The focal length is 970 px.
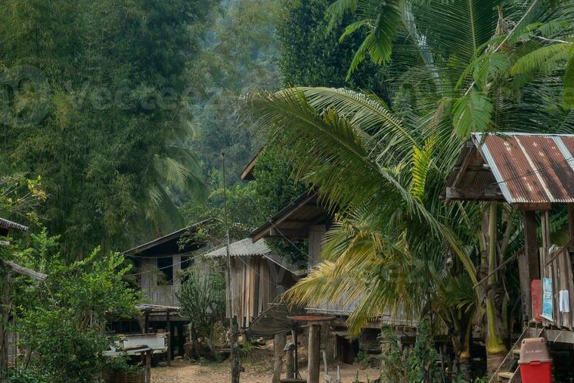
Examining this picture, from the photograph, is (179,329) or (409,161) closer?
(409,161)

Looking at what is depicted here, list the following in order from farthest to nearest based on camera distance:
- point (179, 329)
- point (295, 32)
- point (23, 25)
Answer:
1. point (179, 329)
2. point (295, 32)
3. point (23, 25)

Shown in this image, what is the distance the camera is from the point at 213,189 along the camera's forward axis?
34551 millimetres

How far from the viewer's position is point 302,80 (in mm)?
22490

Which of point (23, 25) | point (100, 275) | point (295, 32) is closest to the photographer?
point (100, 275)

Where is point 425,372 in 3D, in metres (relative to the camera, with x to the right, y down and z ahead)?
(1.93, 2.51, 13.83)

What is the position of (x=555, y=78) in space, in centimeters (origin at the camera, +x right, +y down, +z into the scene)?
(377, -159, 1367)

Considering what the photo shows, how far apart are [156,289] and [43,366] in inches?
733

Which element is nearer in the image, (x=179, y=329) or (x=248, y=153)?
(x=179, y=329)

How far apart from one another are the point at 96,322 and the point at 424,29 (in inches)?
247

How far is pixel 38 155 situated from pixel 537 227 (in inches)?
346

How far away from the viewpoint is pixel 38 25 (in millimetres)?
16786

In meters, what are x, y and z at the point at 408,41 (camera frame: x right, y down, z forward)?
(1.85, -2.27, 14.68)

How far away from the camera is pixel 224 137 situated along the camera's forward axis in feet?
129

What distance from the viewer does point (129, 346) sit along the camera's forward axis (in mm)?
15779

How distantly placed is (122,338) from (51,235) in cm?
399

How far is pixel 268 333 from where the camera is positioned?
62.2 ft

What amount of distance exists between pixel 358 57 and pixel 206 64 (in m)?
13.2

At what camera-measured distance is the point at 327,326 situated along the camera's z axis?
67.0 ft

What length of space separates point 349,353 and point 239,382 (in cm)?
542

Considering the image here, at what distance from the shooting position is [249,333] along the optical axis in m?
19.4

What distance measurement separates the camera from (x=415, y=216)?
13353 mm

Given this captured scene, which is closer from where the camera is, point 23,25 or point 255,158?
point 23,25
